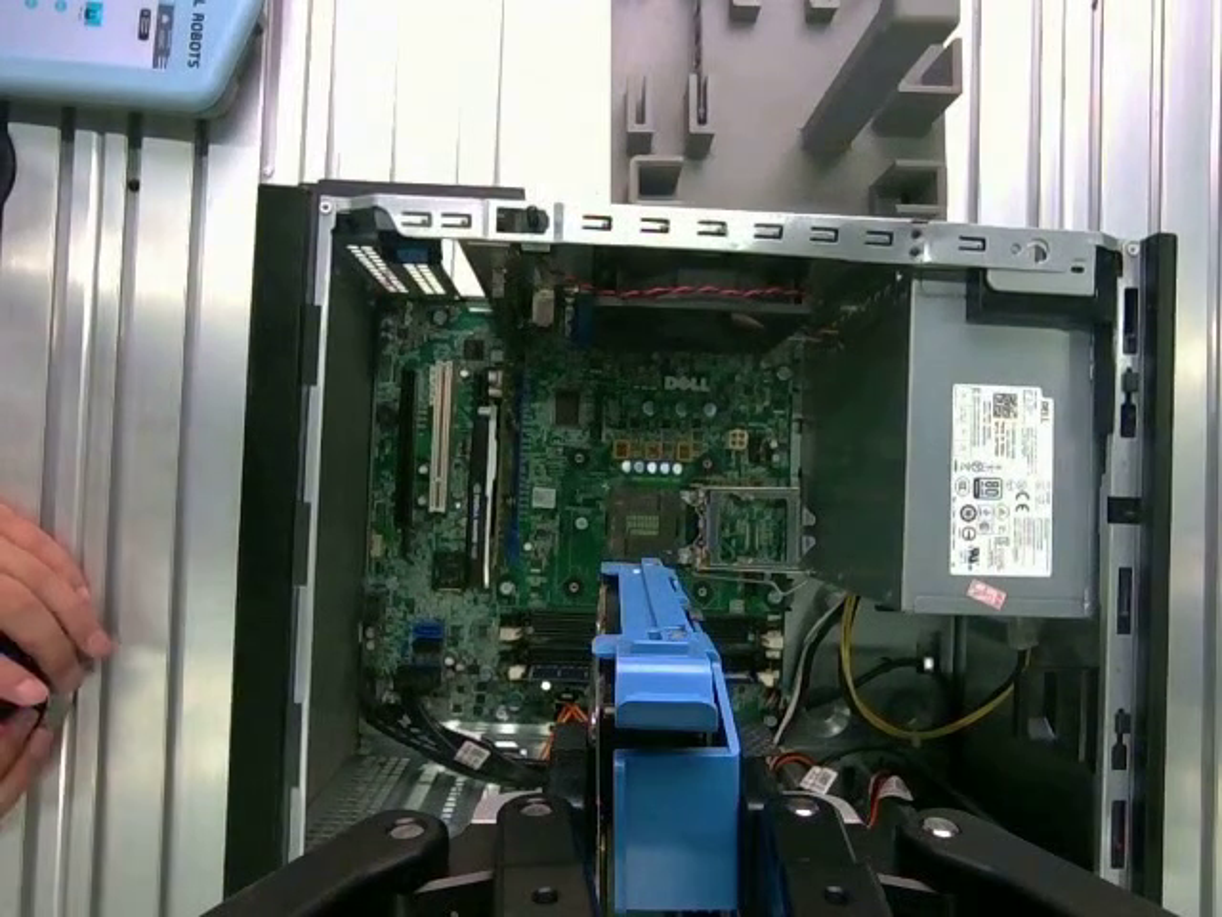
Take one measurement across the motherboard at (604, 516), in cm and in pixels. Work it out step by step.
Actual span ≈ 25.0 cm
Edges: (371, 506), (802, 526)
Span in the image = √((802 − 371)² + (526 − 506)²) = 431 px
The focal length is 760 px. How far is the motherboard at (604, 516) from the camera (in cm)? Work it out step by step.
Distance = focal length × actual span / span in the image = 760 × 25.0 / 431 = 44.1 cm
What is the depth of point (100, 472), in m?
0.455
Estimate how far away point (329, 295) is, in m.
0.292
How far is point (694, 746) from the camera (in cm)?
13.0
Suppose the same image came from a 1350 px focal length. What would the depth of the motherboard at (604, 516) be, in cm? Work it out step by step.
Distance = focal length × actual span / span in the image = 1350 × 25.0 / 431 = 78.3 cm
